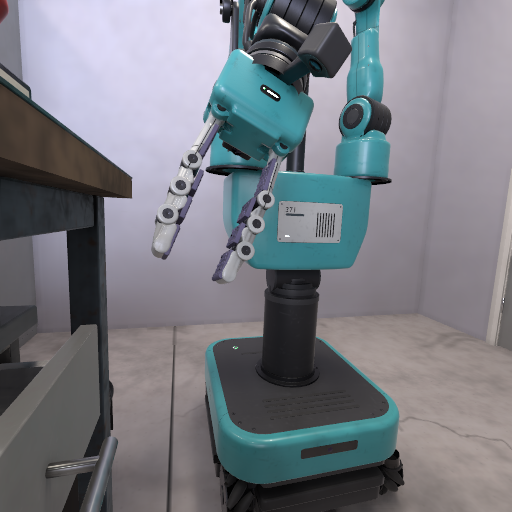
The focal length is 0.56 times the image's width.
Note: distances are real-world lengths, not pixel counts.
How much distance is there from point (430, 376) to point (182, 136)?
1805mm

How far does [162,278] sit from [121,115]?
3.108 feet

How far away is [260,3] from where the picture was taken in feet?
0.949

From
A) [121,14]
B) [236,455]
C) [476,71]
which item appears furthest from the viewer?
[476,71]

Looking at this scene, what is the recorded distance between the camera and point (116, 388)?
1.187m

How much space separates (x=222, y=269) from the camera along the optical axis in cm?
21.9

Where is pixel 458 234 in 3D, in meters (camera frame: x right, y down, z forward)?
(1.369, -0.145, 1.997)

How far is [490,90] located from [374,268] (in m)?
1.288

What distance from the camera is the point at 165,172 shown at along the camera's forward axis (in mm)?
1731

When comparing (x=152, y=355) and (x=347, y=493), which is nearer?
(x=347, y=493)

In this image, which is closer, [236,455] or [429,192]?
[236,455]

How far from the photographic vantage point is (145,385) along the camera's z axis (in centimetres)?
121.6

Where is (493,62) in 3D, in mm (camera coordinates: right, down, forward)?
(1431, -1166, 1780)

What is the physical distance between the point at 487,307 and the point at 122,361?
209.8cm

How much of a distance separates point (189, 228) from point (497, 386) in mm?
1733

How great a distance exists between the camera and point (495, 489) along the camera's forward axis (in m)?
0.801

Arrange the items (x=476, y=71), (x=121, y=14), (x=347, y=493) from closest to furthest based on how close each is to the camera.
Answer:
(x=347, y=493), (x=121, y=14), (x=476, y=71)

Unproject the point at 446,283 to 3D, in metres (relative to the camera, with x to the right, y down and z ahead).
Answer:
(1.344, 0.194, 2.085)

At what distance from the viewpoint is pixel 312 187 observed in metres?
0.744

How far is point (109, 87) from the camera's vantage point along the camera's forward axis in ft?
5.255

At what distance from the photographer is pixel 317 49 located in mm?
192

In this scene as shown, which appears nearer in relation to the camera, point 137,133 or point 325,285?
point 137,133

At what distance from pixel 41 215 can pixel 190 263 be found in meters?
1.622
